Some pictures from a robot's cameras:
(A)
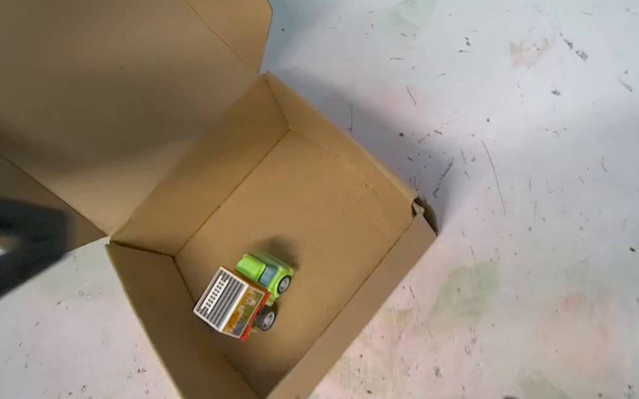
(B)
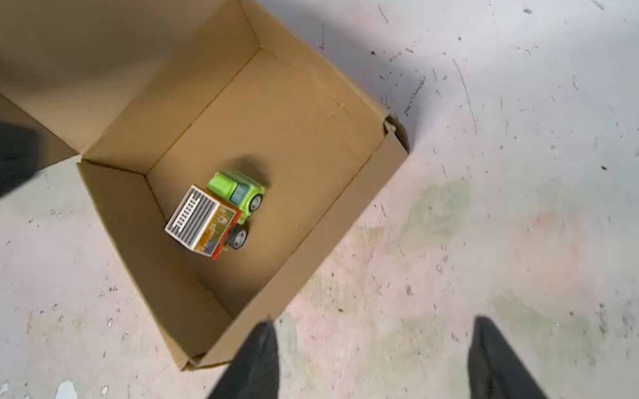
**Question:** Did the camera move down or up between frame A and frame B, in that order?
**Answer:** down

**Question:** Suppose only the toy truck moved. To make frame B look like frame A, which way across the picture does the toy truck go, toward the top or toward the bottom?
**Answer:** toward the bottom

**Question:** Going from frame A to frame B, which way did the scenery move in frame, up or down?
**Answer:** up

